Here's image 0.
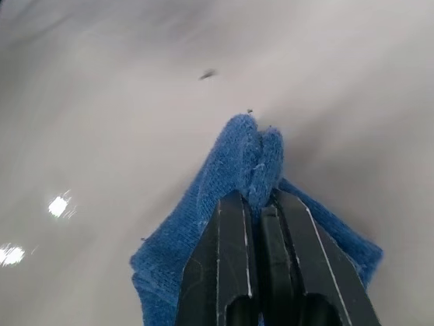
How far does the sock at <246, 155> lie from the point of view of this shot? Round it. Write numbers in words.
Nine centimetres.
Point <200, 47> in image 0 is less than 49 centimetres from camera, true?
Yep.
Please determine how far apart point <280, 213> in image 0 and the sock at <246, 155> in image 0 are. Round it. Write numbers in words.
Two centimetres.
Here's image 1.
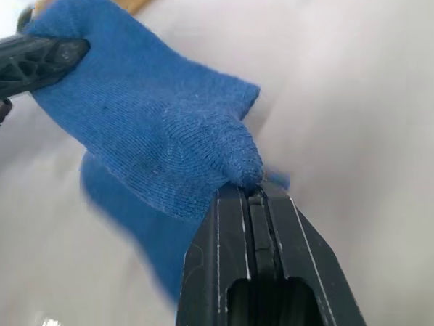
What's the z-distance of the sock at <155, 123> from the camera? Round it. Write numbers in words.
Thirteen centimetres.
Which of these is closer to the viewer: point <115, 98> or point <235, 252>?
Point <235, 252>.
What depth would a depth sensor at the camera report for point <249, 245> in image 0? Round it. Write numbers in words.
Seven centimetres.
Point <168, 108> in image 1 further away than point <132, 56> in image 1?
Nope.
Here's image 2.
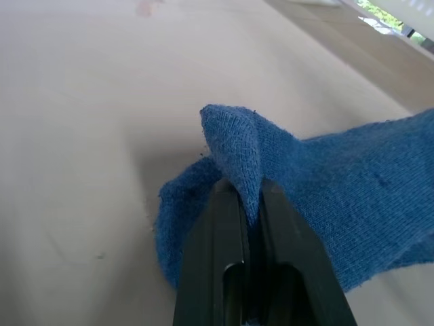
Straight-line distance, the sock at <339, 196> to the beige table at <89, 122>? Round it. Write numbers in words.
Eleven centimetres.
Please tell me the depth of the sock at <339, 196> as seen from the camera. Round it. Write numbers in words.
Nine centimetres.
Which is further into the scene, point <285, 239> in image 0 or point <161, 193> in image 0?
Point <161, 193> in image 0.
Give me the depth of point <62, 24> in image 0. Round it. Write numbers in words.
Twenty-five centimetres.
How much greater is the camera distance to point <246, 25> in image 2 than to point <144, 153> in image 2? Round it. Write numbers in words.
Sixteen centimetres.
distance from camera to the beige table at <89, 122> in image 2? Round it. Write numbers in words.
Thirteen centimetres.
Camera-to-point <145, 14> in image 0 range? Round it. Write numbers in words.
Twenty-two centimetres.
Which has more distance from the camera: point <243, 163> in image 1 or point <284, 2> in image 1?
Point <284, 2> in image 1.
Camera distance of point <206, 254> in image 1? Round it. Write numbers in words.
Six centimetres.
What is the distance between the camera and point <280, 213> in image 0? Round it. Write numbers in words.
Eight centimetres.
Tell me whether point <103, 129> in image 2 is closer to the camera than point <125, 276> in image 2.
Nope.
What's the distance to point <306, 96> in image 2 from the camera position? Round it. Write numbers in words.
Twenty-two centimetres.
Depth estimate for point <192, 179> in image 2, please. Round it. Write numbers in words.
Eleven centimetres.
